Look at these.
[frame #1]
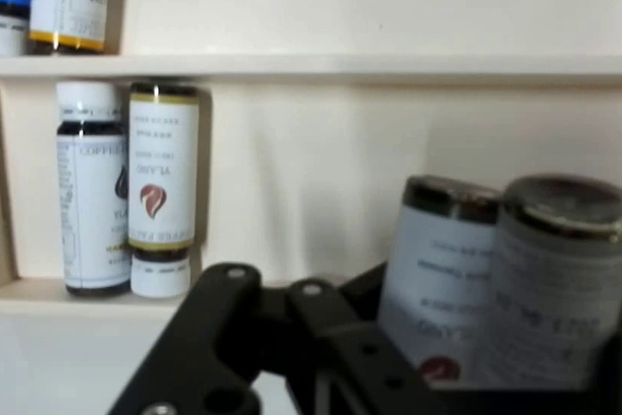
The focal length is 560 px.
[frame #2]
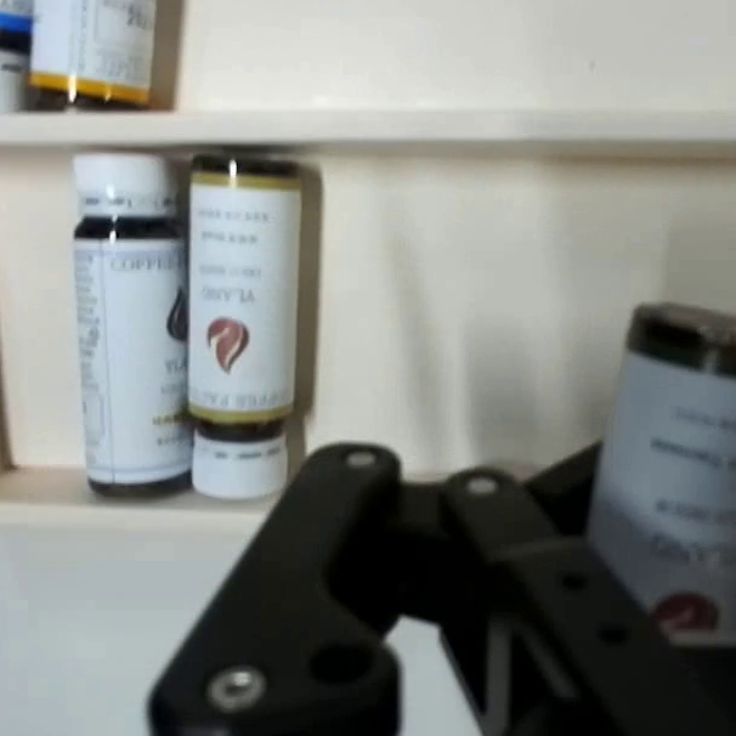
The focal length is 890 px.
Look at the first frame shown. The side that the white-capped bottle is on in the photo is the left.
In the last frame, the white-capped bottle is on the left.
